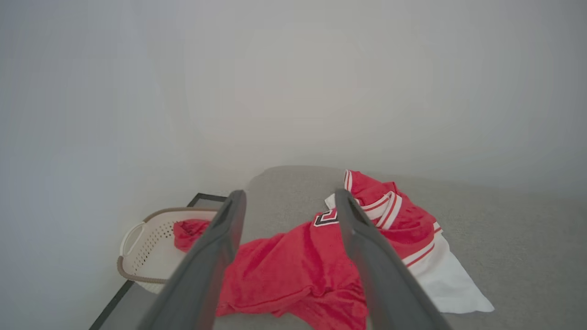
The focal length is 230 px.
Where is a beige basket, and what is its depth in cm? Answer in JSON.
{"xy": [149, 259], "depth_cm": 69.2}
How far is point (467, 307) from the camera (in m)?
0.255
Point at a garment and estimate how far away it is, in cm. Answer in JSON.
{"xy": [290, 274], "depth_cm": 28.4}
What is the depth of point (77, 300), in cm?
52.0
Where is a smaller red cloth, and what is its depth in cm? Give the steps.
Pixel: (188, 228)
Endpoints: (174, 244), (196, 219)
Span in the image = sqrt((196 - 174)^2 + (244 - 219)^2) = 33 px
True span: about 9.8 cm
Distance from the camera = focal length * true span / span in the image = 230 * 9.8 / 33 = 68.3 cm
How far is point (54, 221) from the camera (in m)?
0.459
